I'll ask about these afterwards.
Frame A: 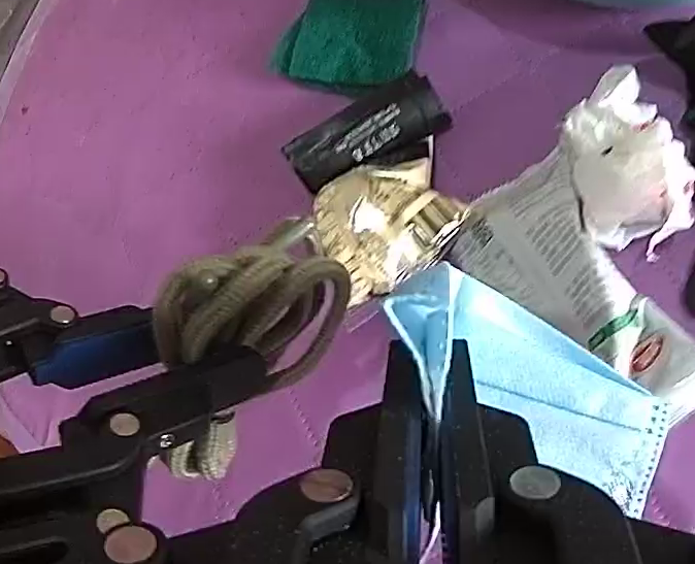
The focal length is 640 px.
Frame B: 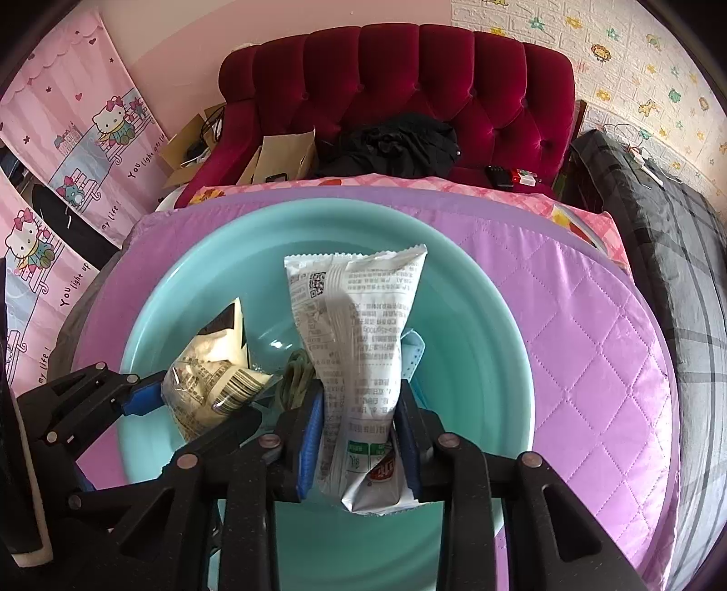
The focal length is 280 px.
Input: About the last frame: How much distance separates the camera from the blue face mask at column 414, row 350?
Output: about 6.0 inches
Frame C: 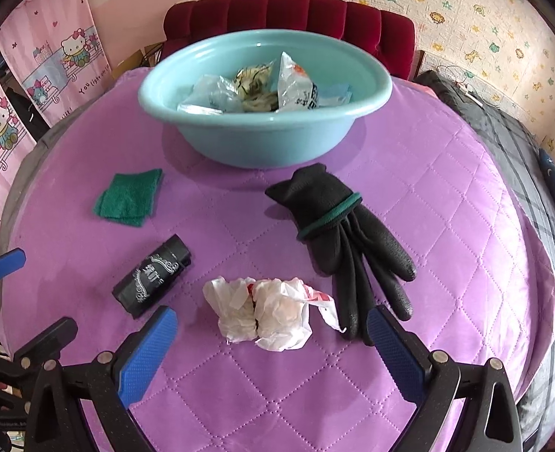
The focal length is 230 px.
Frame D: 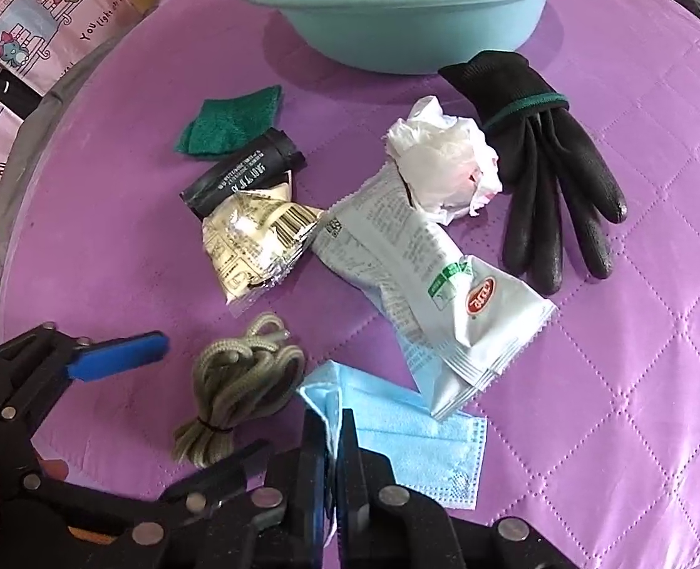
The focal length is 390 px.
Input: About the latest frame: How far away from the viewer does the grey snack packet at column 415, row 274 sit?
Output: about 6.9 inches
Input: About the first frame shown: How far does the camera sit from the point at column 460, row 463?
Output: about 3.5 inches
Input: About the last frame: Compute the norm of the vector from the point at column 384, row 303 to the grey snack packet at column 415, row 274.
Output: about 0.8 inches
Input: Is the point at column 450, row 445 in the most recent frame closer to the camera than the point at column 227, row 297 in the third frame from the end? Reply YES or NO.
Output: YES
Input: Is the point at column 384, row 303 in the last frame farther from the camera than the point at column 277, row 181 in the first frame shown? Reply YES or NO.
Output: NO
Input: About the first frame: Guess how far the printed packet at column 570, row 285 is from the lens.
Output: about 9.4 inches
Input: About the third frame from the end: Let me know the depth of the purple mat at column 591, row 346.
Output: about 7.6 inches
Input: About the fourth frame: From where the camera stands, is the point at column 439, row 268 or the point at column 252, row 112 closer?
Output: the point at column 439, row 268
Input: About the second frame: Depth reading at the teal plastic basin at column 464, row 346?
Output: about 6.2 inches
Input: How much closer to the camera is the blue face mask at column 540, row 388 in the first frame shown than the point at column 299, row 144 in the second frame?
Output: 25.2 inches
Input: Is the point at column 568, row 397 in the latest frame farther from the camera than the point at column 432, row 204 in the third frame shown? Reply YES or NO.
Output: NO
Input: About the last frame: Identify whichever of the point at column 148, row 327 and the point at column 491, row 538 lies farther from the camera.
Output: the point at column 148, row 327
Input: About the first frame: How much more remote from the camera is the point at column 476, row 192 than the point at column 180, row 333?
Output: about 5.0 inches
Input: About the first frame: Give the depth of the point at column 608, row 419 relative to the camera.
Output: about 6.5 inches
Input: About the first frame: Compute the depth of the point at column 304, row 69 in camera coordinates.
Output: about 13.0 inches
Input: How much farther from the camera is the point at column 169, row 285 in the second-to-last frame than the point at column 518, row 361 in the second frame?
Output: 2.4 inches
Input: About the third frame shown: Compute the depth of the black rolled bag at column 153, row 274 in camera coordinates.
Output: about 6.4 inches
